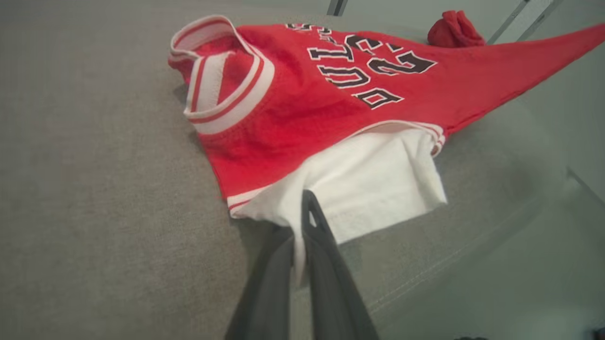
Estimate the camera's range to the point at 103,235. 142 mm
Guess how far the point at 432,298 is from the lens. 206 mm
The point at 432,298 from the point at 140,140, distance? 282 mm
Which one is closer to the lens, the point at 454,225 or the point at 73,206, in this image? the point at 73,206
Looking at this photo, what's the depth of the point at 140,140? 179 mm
Judge whether the point at 178,150 lies more than 140 mm away from the camera. yes
